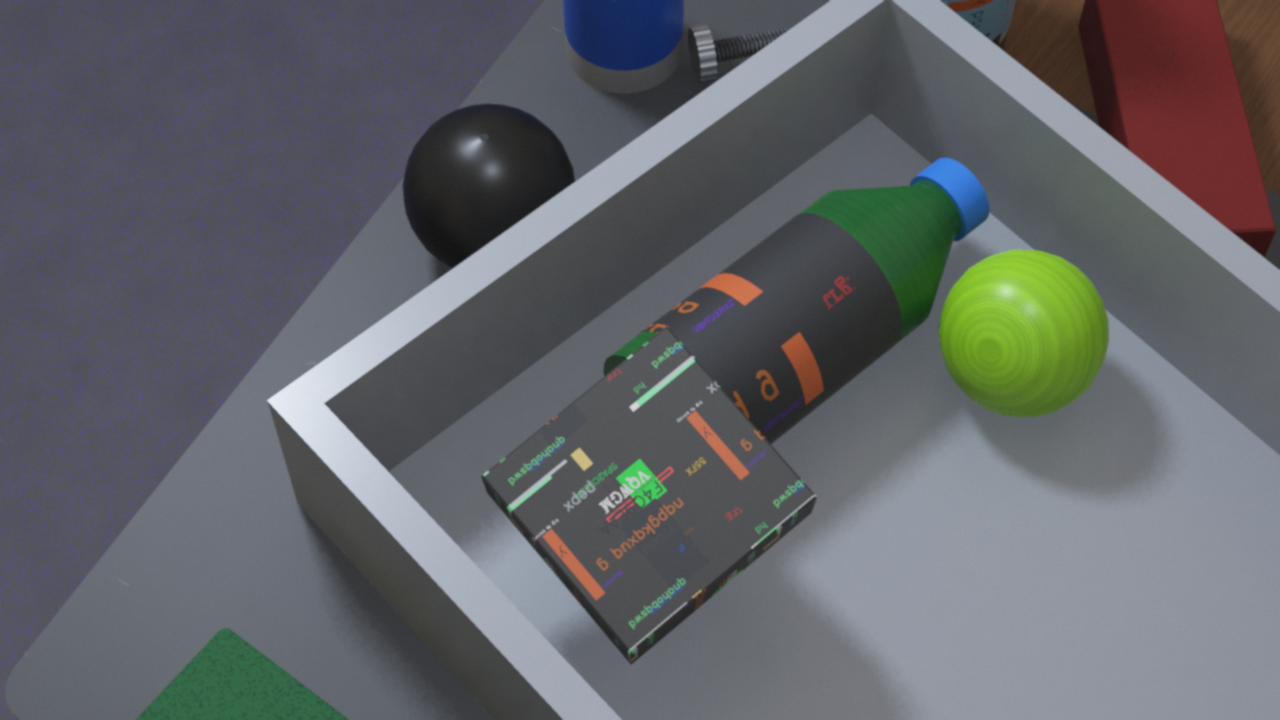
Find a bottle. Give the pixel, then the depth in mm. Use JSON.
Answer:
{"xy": [824, 294], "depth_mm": 768}

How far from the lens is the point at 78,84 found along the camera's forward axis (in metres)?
2.03

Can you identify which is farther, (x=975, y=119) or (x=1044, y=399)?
(x=975, y=119)

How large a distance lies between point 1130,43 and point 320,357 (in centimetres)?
34.9

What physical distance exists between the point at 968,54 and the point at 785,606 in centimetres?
22.0

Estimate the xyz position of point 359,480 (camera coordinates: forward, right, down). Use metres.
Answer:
(0.714, -0.094, 0.040)

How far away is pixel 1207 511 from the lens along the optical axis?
789mm

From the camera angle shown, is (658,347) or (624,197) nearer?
(658,347)

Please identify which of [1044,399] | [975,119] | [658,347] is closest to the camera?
[658,347]

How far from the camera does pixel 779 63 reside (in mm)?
808

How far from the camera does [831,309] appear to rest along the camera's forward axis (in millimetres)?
768

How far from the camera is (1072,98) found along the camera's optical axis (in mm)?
895

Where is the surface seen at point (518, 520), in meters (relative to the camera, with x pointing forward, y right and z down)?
(0.705, -0.040, 0.053)

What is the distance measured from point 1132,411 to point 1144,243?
66 millimetres

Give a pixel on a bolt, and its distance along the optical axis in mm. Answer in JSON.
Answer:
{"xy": [723, 49], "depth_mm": 888}

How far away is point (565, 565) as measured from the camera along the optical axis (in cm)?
70.0

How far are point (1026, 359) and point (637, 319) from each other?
15.6 cm

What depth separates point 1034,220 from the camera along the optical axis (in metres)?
0.84

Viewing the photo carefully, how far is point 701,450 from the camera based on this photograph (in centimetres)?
71.0
